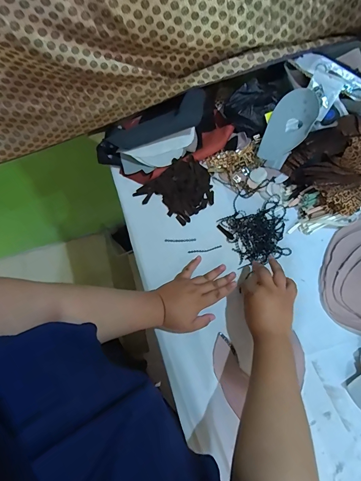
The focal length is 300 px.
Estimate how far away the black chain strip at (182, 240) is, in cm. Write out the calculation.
Edge pixels: (164, 241), (196, 240)
True size ≈ 6.8 cm
Size in the image = sqrt((196 - 164)^2 + (241 - 240)^2) = 32 px
Depth = focal length * true size / size in the image = 300 * 6.8 / 32 = 63.8 cm
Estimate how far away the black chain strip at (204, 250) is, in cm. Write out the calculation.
Edge pixels: (188, 253), (221, 247)
True size ≈ 7.1 cm
Size in the image = sqrt((221 - 188)^2 + (253 - 247)^2) = 34 px
Depth = focal length * true size / size in the image = 300 * 7.1 / 34 = 62.6 cm
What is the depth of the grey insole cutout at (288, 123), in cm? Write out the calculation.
Edge pixels: (312, 90), (267, 164)
True size ≈ 18.2 cm
Size in the image = sqrt((312 - 267)^2 + (164 - 90)^2) = 87 px
Depth = focal length * true size / size in the image = 300 * 18.2 / 87 = 62.8 cm
